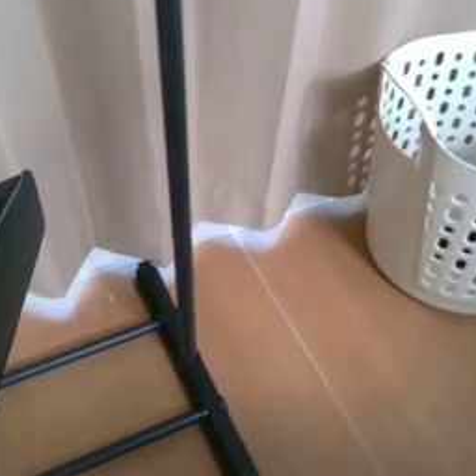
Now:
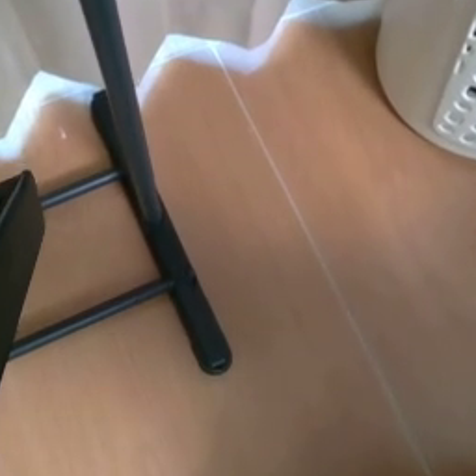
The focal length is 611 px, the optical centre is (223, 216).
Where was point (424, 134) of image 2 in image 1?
[413, 293]
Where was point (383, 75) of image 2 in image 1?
[374, 250]
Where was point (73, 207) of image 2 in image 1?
[117, 352]
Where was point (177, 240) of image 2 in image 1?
[208, 378]
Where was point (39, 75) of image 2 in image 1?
[94, 250]
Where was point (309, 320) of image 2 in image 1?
[328, 449]
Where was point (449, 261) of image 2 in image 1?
[448, 396]
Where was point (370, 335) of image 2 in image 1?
[385, 462]
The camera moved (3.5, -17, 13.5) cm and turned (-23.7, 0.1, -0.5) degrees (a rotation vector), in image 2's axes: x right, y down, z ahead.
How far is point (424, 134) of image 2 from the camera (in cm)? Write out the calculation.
Same point in image 1: (413, 293)
Lens distortion: small
Without the rotation = (413, 293) rotated by (23.7, -0.1, 0.5) degrees = (419, 37)
Parallax in y = 37 − 134 = -97 px
Pixels from centre = 37 − 216 = -179 px
Depth = (focal length × move down − pixels from centre × move ahead) / parallax = (611 × (-17) − (-179) × 13.5) / (-97) = (-10387 − (-2416.5)) / (-97) = -7970.5 / (-97) = 82.2 cm
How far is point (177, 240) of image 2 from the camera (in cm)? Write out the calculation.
Same point in image 1: (208, 378)
Lens distortion: small
Without the rotation = (208, 378) rotated by (23.7, -0.1, 0.5) degrees = (207, 121)
Parallax in y = 121 − 240 = -119 px
Pixels from centre = 121 − 216 = -95 px
Depth = (focal length × move down − pixels from centre × move ahead) / parallax = (611 × (-17) − (-95) × 13.5) / (-119) = (-10387 − (-1282.5)) / (-119) = -9104.5 / (-119) = 76.5 cm
